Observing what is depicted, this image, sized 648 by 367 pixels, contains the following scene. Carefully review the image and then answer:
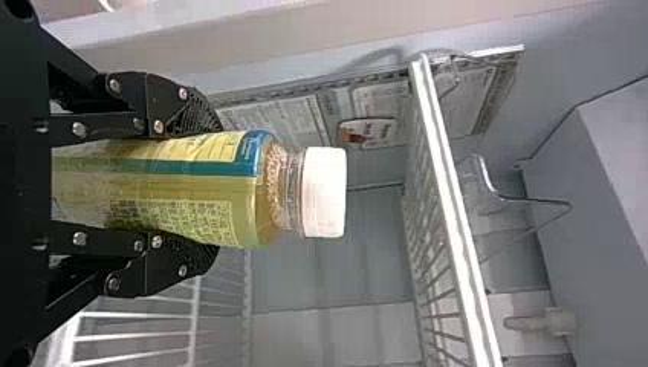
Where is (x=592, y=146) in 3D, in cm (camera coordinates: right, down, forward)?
(29.4, -4.0, 36.8)

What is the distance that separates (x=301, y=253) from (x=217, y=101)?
32.8 centimetres

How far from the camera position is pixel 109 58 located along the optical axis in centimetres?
28.0

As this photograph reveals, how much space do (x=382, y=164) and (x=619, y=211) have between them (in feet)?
0.910

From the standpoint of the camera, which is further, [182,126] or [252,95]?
[252,95]

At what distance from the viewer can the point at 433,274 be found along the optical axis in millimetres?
357

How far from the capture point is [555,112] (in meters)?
0.399

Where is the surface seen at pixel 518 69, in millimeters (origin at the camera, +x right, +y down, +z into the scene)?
(188, -111, 326)

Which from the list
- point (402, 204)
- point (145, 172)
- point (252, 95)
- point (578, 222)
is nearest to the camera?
point (145, 172)

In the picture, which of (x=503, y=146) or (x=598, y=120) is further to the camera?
(x=503, y=146)

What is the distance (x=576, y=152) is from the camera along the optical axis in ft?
1.298

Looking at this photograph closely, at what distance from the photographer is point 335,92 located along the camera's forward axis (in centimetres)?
34.3

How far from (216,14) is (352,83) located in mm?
137

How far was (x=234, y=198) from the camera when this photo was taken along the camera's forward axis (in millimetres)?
134

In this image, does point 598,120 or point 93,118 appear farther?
point 598,120

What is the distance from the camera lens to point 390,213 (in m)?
0.584

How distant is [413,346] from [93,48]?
520 millimetres

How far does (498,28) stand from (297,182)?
0.246 metres

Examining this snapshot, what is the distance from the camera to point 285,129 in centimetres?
39.9

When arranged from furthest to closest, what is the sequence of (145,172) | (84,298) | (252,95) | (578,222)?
(578,222) > (252,95) > (145,172) > (84,298)

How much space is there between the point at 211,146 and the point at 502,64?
297mm

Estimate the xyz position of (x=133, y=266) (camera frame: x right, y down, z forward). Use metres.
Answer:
(-0.071, 0.031, 0.119)

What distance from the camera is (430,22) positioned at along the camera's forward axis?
0.269m
